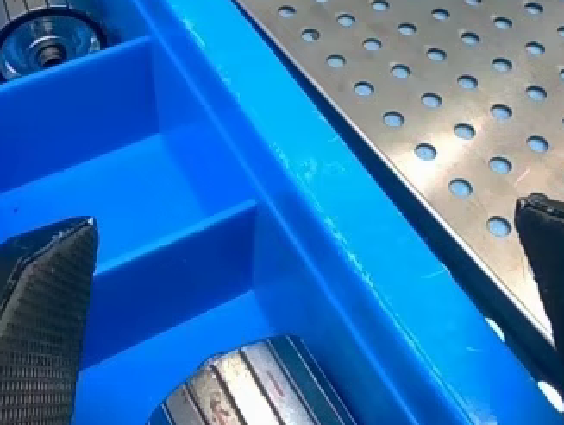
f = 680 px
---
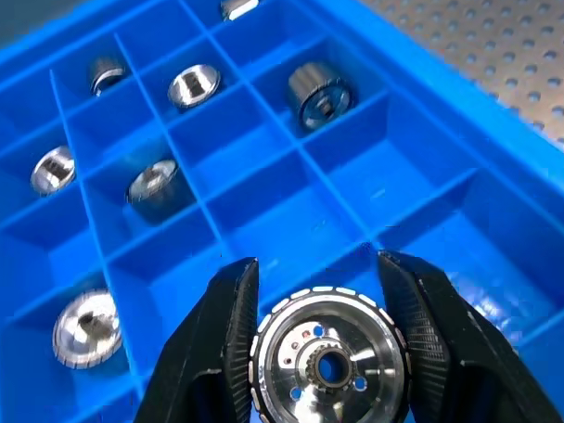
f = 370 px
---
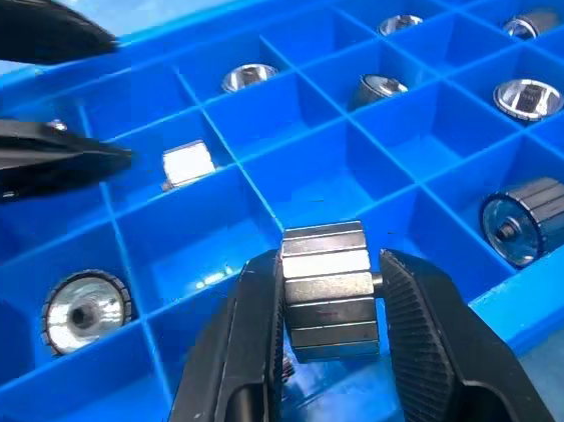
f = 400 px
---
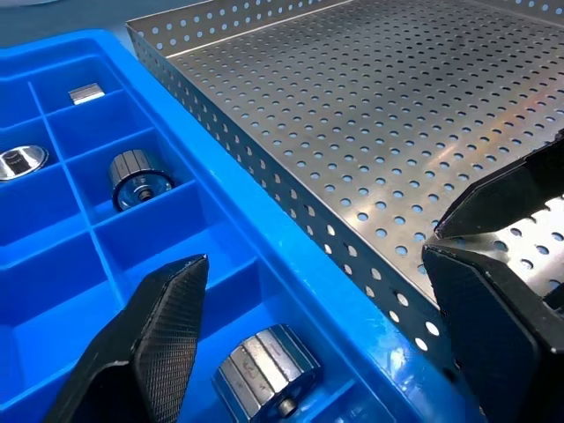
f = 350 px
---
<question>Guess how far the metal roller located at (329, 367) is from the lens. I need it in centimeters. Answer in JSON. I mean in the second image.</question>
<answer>{"answer_cm": 8.6}</answer>
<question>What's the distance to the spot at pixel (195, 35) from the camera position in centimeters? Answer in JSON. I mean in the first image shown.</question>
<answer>{"answer_cm": 13.6}</answer>
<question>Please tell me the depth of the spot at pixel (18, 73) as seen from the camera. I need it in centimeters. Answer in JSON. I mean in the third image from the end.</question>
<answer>{"answer_cm": 23.6}</answer>
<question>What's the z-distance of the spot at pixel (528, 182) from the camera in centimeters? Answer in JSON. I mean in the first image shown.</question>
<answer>{"answer_cm": 20.6}</answer>
